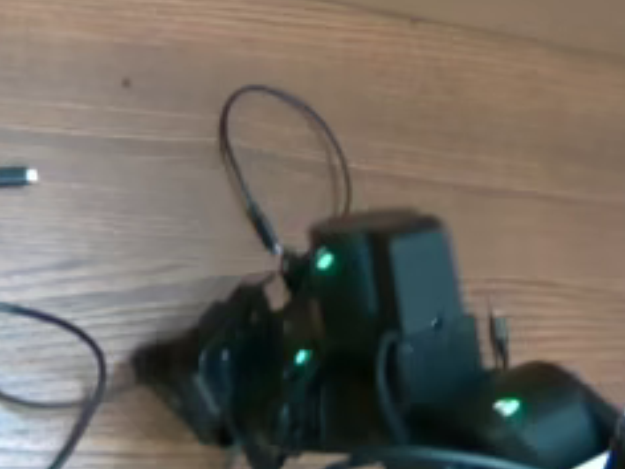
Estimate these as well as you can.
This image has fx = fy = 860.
Operator: I want the one farther from the camera, the surface at x=335, y=388 or the surface at x=515, y=356.
(A) the surface at x=335, y=388
(B) the surface at x=515, y=356
Robot: (B)
Operator: The surface at x=70, y=433 — depth?
(A) 22 inches
(B) 12 inches
Robot: (A)
Operator: How far into the scene is the surface at x=581, y=99, counting from the camera?
(A) 17 inches
(B) 36 inches
Robot: (B)
Operator: Looking at this photo, what's the depth of the surface at x=123, y=372?
(A) 44 inches
(B) 23 inches
(C) 12 inches
Robot: (B)
Operator: Depth to the surface at x=377, y=80, please.
(A) 60 inches
(B) 16 inches
(C) 31 inches
Robot: (C)
Operator: Work out how far the surface at x=70, y=433 is from the surface at x=335, y=388.
(A) 15 inches
(B) 8 inches
(C) 27 inches
Robot: (B)
